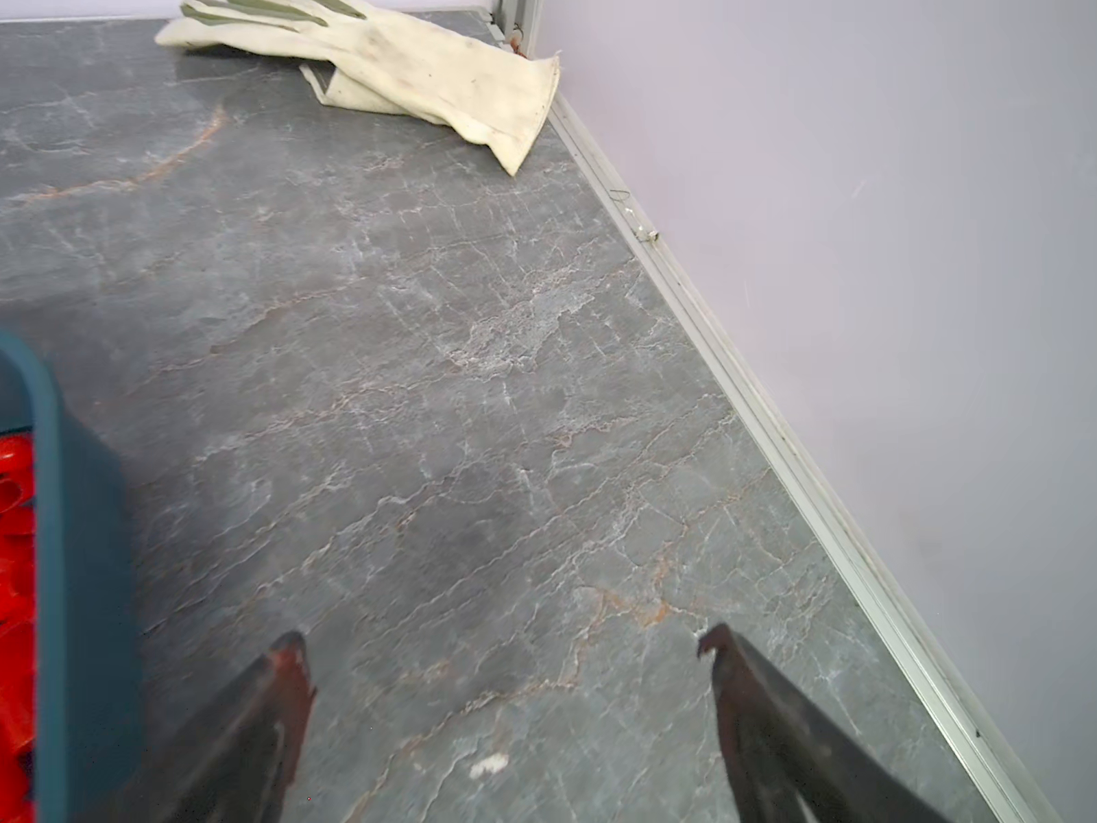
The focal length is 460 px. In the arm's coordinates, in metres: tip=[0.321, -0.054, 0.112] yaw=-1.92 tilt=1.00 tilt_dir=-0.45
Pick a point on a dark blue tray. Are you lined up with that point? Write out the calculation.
Dark blue tray: pixel (53, 498)
Spot straight below the gripper: (469, 677)
Offset right in the image ≈ -0.118 m
Offset up in the image ≈ 0.036 m
Image right, in the arm's axes = (cos(yaw), sin(yaw)) = (cos(-1.92), sin(-1.92)) = (-0.342, -0.940)
Image up, in the arm's axes = (-sin(yaw), cos(yaw)) = (0.940, -0.342)
Move = offset right × image right + offset up × image up = -0.118 × (-0.342, -0.940) + 0.036 × (0.940, -0.342) = (0.074, 0.099) m
New position = tip + move = (0.321, -0.054) + (0.074, 0.099) = (0.395, 0.045) m
Length of the move = √(0.074² + 0.099²) = 0.124 m
Lined up (within 0.02 m)? 0.124 ≥ 0.02, so no
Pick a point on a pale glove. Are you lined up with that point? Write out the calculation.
Pale glove: pixel (414, 70)
Spot straight below the gripper: (469, 677)
Offset right in the image ≈ -0.057 m
Offset up in the image ≈ 0.328 m
Image right, in the arm's axes = (cos(yaw), sin(yaw)) = (cos(-1.92), sin(-1.92)) = (-0.342, -0.940)
Image up, in the arm's axes = (-sin(yaw), cos(yaw)) = (0.940, -0.342)
Move = offset right × image right + offset up × image up = -0.057 × (-0.342, -0.940) + 0.328 × (0.940, -0.342) = (0.328, -0.059) m
New position = tip + move = (0.321, -0.054) + (0.328, -0.059) = (0.649, -0.113) m
Length of the move = √(0.328² + (-0.059)²) = 0.333 m
Lined up (within 0.02 m)? 0.333 ≥ 0.02, so no
